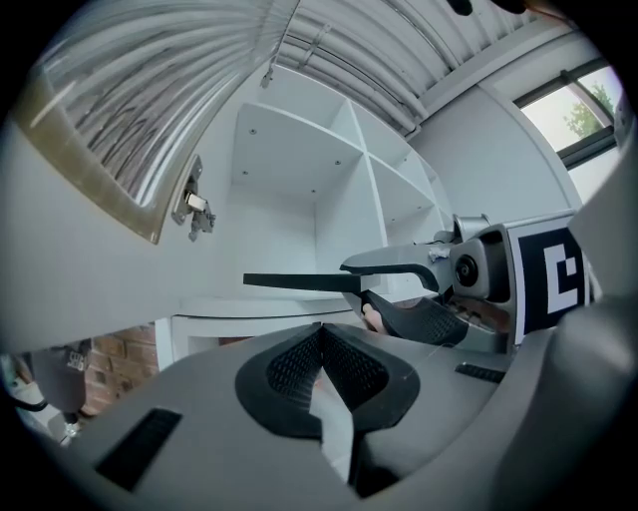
Which one is closer up, pixel column 267, row 170 or pixel column 367, row 253? Use a full sentence.
Answer:
Of pixel column 267, row 170 and pixel column 367, row 253, the lower depth value goes to pixel column 367, row 253.
What's the distance between the shelf board located at column 248, row 305 and pixel column 267, row 170, in mm? Use a full sentence.
Answer:
A straight line from the shelf board located at column 248, row 305 to pixel column 267, row 170 would be 343 mm long.
Give the depth of the shelf board located at column 248, row 305 relative to the camera. Measure in mm. Use a full sentence.
Answer:
In camera coordinates, the shelf board located at column 248, row 305 has a depth of 127 mm.
Depth check: which is nearer the camera, pixel column 339, row 319 or pixel column 307, row 230? Use a full sentence.
Answer:
Of pixel column 339, row 319 and pixel column 307, row 230, the lower depth value goes to pixel column 339, row 319.
